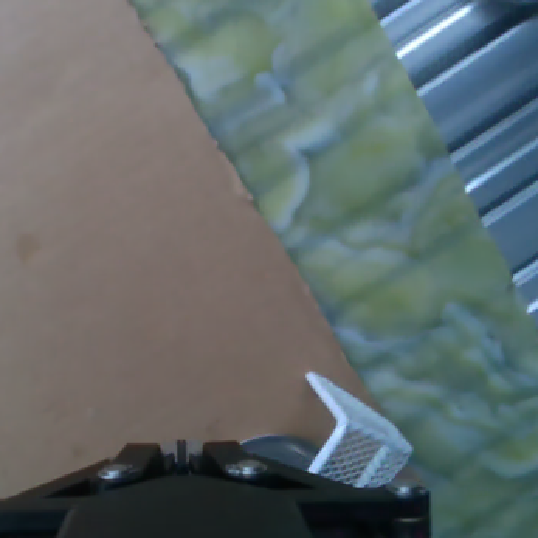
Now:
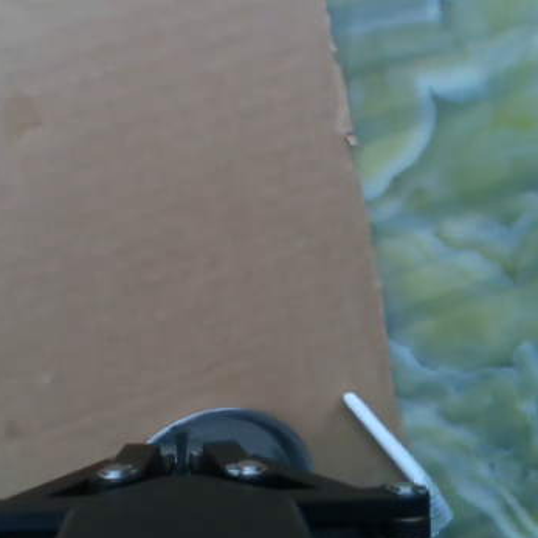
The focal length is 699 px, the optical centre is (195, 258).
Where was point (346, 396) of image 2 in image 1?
[308, 375]
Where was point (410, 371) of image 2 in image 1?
[359, 347]
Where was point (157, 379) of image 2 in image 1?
[165, 394]
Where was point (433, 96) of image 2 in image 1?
[300, 151]
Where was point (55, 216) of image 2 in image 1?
[62, 300]
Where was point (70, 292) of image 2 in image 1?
[86, 347]
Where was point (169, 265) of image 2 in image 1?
[148, 313]
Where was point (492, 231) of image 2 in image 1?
[385, 229]
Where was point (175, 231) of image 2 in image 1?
[145, 289]
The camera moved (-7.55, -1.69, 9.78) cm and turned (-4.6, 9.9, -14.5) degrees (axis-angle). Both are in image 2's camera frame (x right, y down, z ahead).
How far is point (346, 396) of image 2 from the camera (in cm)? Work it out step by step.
Same point in image 1: (308, 375)
Lens distortion: small
With the camera's turn undone = (308, 375) rotated by (4.6, -9.9, 14.5) degrees = (162, 326)
Disparity in x = 162 - 346 = -184 px
Pixels from centre = 162 - 195 = -33 px
Depth = (focal length * move right - pixels from centre * move ahead) / disparity = (699 * (-7.55) - (-33) * 9.78) / (-184) = (-5277.45 - (-322.74)) / (-184) = -4954.71 / (-184) = 26.9 cm
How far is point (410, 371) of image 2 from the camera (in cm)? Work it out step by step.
Same point in image 1: (359, 347)
Lens distortion: small
With the camera's turn undone = (359, 347) rotated by (4.6, -9.9, 14.5) degrees = (216, 312)
Disparity in x = 216 - 410 = -194 px
Pixels from centre = 216 - 195 = 21 px
Depth = (focal length * move right - pixels from centre * move ahead) / disparity = (699 * (-7.55) - 21 * 9.78) / (-194) = (-5277.45 - 205.38) / (-194) = -5482.83 / (-194) = 28.3 cm
